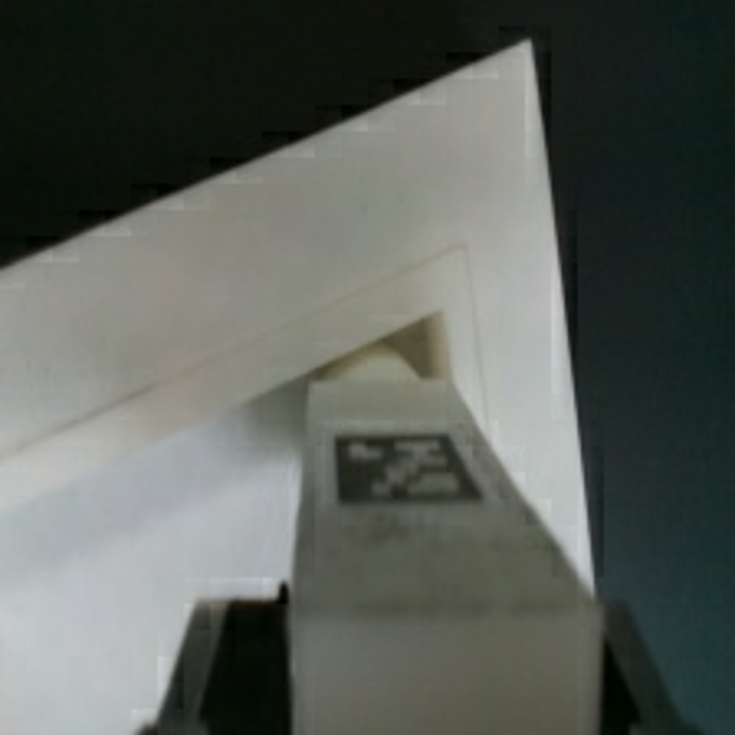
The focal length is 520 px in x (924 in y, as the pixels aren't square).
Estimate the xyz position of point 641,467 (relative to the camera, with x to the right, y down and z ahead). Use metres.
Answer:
(0.079, 0.018, 0.153)

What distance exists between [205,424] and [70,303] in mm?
39

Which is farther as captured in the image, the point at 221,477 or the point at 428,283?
the point at 221,477

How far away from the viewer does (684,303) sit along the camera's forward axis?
151 mm

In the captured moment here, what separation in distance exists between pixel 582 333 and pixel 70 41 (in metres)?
0.139

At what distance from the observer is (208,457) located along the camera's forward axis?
0.439 feet

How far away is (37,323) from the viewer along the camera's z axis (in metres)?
0.101

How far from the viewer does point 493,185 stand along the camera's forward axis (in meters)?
0.112

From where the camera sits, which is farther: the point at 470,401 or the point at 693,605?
the point at 693,605

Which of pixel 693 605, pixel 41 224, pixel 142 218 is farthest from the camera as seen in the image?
pixel 693 605

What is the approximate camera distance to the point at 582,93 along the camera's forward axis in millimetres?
141

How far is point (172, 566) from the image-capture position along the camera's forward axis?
13.5 centimetres

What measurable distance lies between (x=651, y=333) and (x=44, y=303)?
152mm

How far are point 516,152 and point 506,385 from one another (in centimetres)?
2.9

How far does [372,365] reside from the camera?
0.119 meters

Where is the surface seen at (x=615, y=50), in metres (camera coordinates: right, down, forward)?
(0.066, -0.047, 0.141)

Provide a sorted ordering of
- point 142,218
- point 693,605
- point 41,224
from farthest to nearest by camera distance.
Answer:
point 693,605 → point 41,224 → point 142,218

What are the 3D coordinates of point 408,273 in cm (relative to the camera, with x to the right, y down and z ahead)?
(0.8, -1.1, 11.1)

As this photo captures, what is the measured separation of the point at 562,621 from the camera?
58mm

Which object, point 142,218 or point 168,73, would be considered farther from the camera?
point 168,73

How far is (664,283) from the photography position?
0.149 metres

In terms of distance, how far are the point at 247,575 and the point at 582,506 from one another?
0.085 m

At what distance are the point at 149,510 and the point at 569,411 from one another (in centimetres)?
10.4
